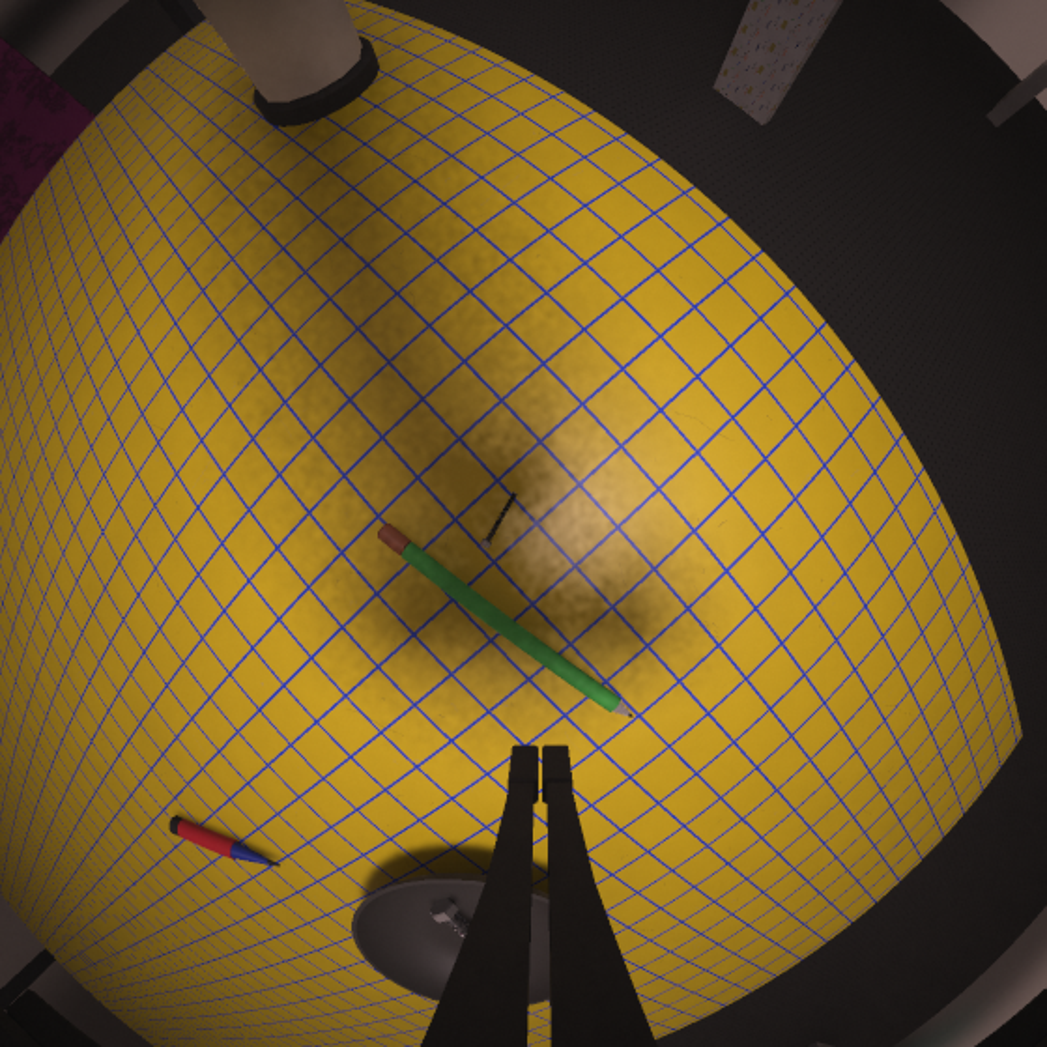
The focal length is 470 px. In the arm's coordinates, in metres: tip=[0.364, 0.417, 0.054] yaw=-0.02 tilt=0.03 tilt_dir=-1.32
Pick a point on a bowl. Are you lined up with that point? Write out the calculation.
Bowl: at (430, 945)
Going straight down, the gripper lands at: (537, 651)
Error right in the image ≈ -0.071 m
Error up in the image ≈ -0.222 m
Image right, in the arm's axes = (cos(yaw), sin(yaw)) = (cos(-0.02), sin(-0.02)) = (1.000, -0.020)
Image up, in the arm's axes = (-sin(yaw), cos(yaw)) = (0.020, 1.000)
Move = error right * image right + error up * image up = -0.071 * (1.000, -0.020) + (-0.222) * (0.020, 1.000) = (-0.075, -0.221) m
New position = tip + move = (0.364, 0.417) + (-0.075, -0.221) = (0.289, 0.196) m
Distance to move = sqrt((-0.075)^2 + (-0.221)^2) = 0.233 m
Lined up (within 0.02 m)? 0.233 >= 0.02, so no
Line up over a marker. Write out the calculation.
Marker: at (215, 842)
Going straight down, the gripper lands at: (537, 651)
Error right in the image ≈ -0.213 m
Error up in the image ≈ -0.151 m
Image right, in the arm's axes = (cos(yaw), sin(yaw)) = (cos(-0.02), sin(-0.02)) = (1.000, -0.020)
Image up, in the arm's axes = (-sin(yaw), cos(yaw)) = (0.020, 1.000)
Move = error right * image right + error up * image up = -0.213 * (1.000, -0.020) + (-0.151) * (0.020, 1.000) = (-0.216, -0.147) m
New position = tip + move = (0.364, 0.417) + (-0.216, -0.147) = (0.148, 0.270) m
Distance to move = sqrt((-0.216)^2 + (-0.147)^2) = 0.261 m
Lined up before moving (within 0.02 m)? 0.261 >= 0.02, so no
